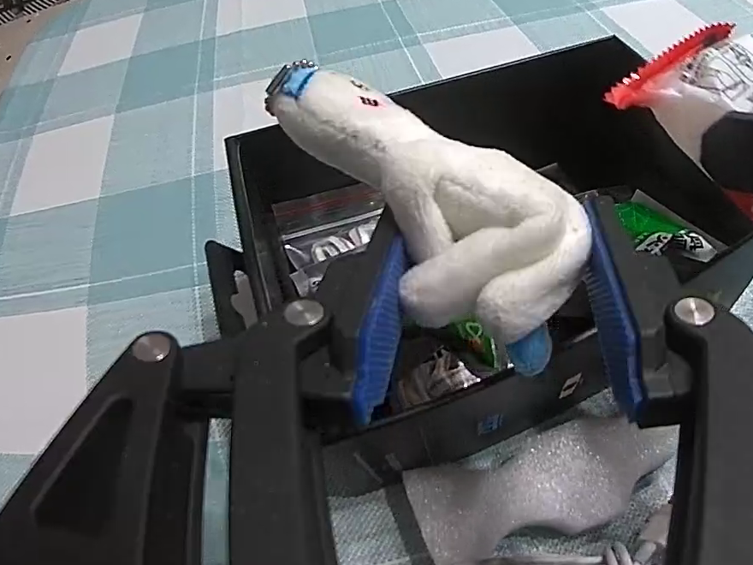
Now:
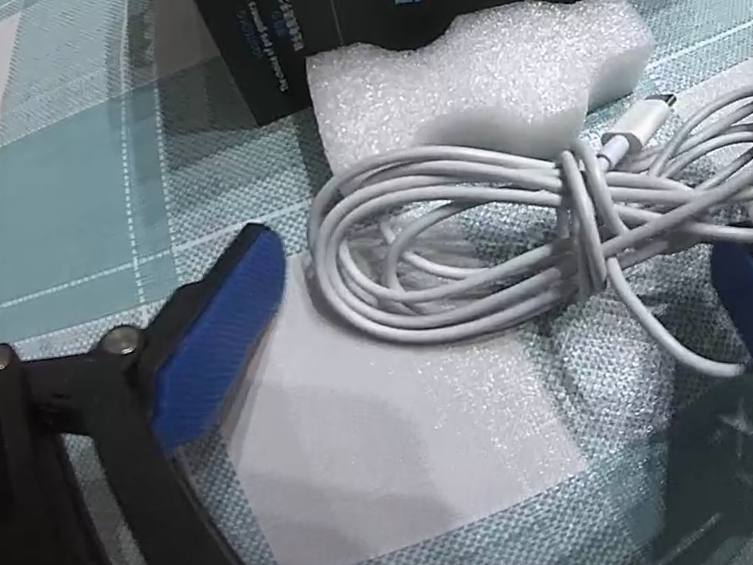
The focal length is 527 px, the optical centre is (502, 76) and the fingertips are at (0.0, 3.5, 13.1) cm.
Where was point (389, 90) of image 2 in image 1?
[475, 504]
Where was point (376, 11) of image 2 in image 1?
[462, 439]
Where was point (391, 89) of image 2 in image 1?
[475, 500]
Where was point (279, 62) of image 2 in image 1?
[377, 473]
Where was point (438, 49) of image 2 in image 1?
[512, 468]
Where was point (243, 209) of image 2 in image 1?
[350, 560]
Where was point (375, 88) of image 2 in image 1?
[463, 502]
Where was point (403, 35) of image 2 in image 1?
[478, 444]
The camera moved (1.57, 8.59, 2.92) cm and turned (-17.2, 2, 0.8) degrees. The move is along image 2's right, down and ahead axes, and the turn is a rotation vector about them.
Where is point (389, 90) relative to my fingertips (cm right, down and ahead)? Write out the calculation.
In image 1: (475, 504)
Lens distortion: too large to triangulate
Depth ≈ 12.4 cm
Right of the camera = (x − centre x) × depth / focal length = (389 − 502) × 12.4 / 527 = -2.7 cm
Down from the camera = (y − centre y) × depth / focal length = (90 − 76) × 12.4 / 527 = 0.3 cm
From the fingertips = (right, down, depth) − fingertips = (-2.7, 0.3, 12.4) − (0.0, 3.5, 13.1) = (-2.7, -3.2, -0.7) cm
Between the fingers? no
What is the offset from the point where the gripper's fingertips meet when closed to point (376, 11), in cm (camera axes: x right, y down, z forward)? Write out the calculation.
In image 1: (462, 439)
Lens distortion: too large to triangulate
Depth ≈ 13.2 cm
Right of the camera = (x − centre x) × depth / focal length = (376 − 502) × 13.2 / 527 = -3.2 cm
Down from the camera = (y − centre y) × depth / focal length = (11 − 76) × 13.2 / 527 = -1.6 cm
From the fingertips = (right, down, depth) − fingertips = (-3.2, -1.6, 13.2) − (0.0, 3.5, 13.1) = (-3.2, -5.1, 0.1) cm
Between the fingers? no
